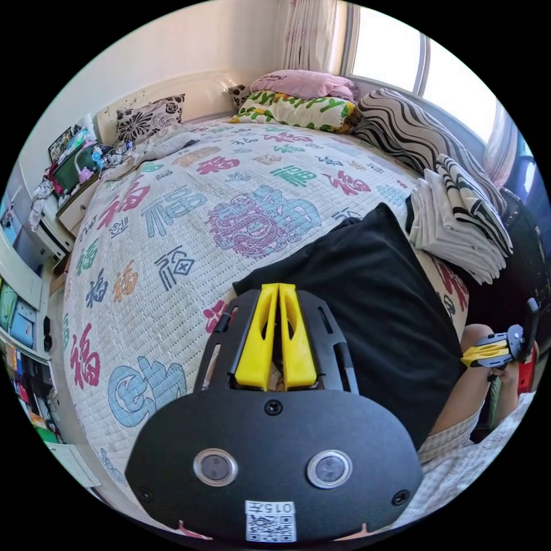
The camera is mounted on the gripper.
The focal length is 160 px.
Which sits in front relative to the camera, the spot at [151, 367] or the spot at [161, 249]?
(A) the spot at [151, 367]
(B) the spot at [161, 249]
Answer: A
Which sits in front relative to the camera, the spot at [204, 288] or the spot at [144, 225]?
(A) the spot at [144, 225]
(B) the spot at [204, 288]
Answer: B
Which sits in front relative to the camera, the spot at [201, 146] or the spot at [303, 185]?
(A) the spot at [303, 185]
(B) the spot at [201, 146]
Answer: A
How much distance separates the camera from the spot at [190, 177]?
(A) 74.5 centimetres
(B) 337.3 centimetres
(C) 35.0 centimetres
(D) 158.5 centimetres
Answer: C
